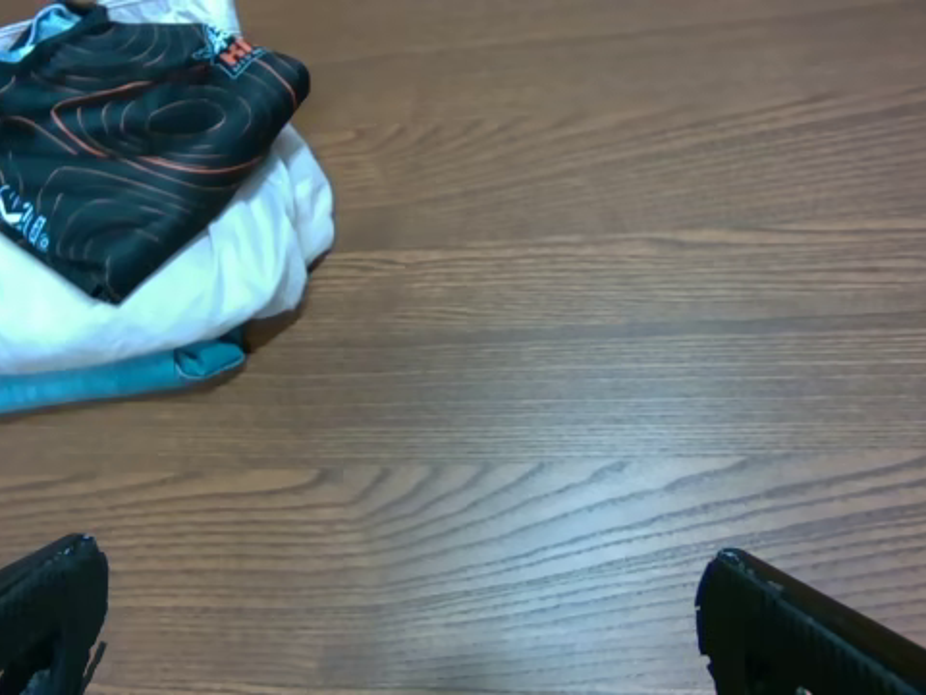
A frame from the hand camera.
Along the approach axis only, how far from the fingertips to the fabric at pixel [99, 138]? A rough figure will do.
13 inches
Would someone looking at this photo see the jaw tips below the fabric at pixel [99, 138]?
yes
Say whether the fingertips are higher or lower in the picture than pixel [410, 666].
higher
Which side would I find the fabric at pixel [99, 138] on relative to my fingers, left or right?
left
